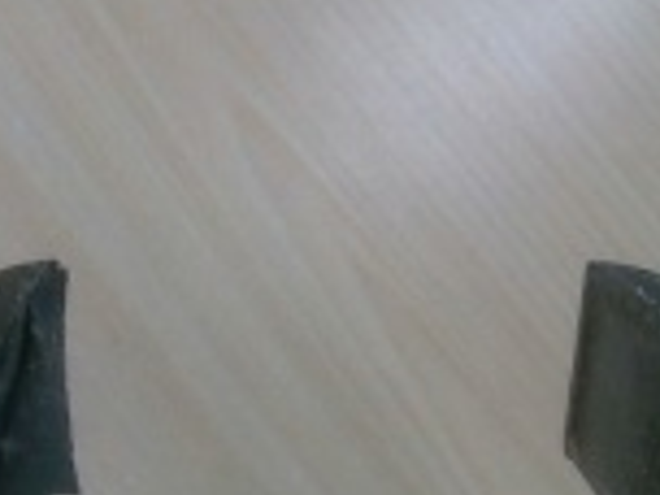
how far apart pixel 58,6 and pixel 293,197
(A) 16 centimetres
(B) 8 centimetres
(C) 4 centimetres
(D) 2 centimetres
B
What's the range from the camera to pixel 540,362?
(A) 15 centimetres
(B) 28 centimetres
B
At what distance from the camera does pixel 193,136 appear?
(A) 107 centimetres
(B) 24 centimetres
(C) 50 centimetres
B
